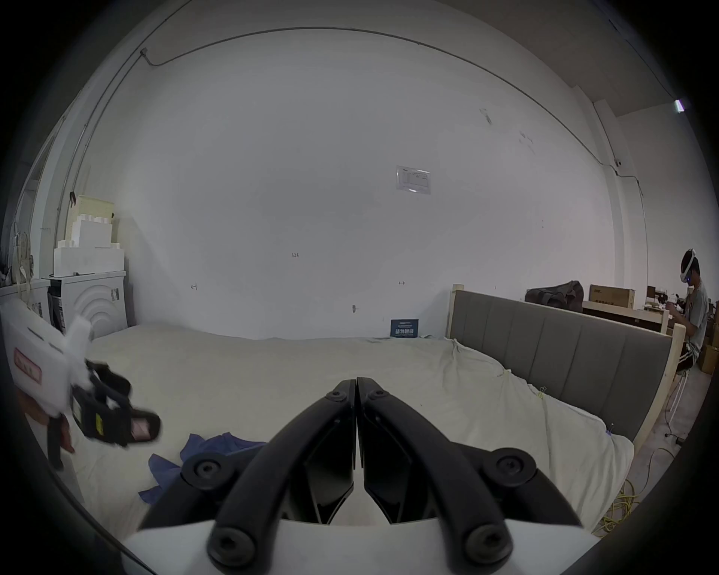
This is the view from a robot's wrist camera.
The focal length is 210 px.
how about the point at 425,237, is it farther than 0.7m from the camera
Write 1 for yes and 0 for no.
1
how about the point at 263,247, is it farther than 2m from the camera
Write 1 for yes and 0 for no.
0
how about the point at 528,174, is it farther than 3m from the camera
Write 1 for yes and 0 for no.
0
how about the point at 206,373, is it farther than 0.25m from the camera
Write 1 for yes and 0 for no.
1
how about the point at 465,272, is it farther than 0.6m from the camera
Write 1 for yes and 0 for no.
1
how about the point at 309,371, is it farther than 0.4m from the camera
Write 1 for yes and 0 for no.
1
